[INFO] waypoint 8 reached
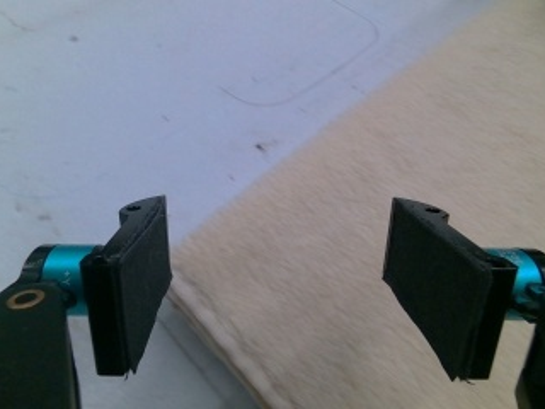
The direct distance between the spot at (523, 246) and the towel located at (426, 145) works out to 72 mm.
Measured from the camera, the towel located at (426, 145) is 222 mm away.
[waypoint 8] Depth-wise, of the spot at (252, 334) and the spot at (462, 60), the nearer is the spot at (252, 334).
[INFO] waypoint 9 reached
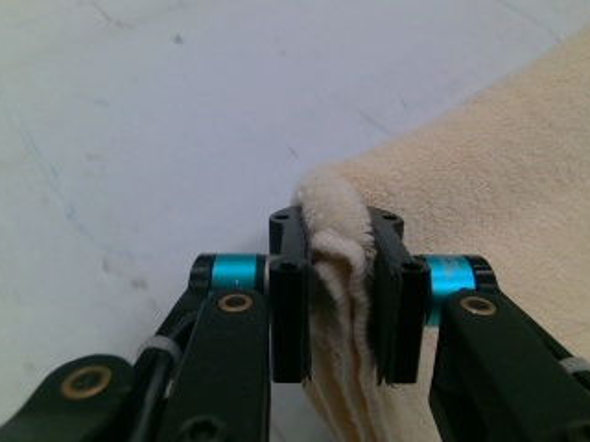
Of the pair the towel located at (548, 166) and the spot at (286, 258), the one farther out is the towel located at (548, 166).
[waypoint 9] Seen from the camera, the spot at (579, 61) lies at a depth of 203 mm.
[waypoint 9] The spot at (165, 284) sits 142 mm from the camera.
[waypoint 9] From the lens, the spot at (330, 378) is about 96 mm away.
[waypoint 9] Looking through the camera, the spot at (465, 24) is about 242 mm away.
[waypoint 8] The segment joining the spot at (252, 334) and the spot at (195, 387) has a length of 29 mm.
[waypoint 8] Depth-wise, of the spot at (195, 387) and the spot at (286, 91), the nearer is the spot at (195, 387).
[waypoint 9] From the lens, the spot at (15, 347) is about 128 mm away.
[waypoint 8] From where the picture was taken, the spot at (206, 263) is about 160 mm away.
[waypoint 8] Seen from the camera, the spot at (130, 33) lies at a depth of 249 mm.
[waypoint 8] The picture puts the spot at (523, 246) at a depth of 190 mm.
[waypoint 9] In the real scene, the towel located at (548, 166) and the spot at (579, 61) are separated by 73 mm, point to point.
